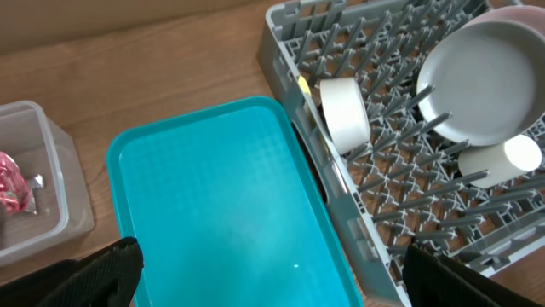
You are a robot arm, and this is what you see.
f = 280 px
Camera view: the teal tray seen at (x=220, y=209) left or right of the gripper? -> left
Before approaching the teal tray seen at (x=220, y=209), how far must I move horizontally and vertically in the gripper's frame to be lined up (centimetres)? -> 8.4 cm to the left / 19.8 cm down
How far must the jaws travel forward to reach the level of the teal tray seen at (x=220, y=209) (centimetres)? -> 28.4 cm
